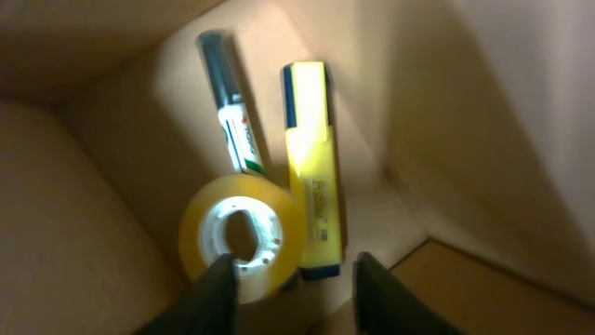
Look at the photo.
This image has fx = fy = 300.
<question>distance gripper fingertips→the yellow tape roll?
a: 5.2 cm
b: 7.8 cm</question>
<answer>a: 5.2 cm</answer>
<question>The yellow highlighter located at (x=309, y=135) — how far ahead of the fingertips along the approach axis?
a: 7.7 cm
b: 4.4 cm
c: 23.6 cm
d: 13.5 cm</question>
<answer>a: 7.7 cm</answer>
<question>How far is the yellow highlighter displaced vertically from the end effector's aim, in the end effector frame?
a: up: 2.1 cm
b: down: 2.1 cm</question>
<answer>a: up: 2.1 cm</answer>
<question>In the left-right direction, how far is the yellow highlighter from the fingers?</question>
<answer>Right: 0.7 cm.</answer>
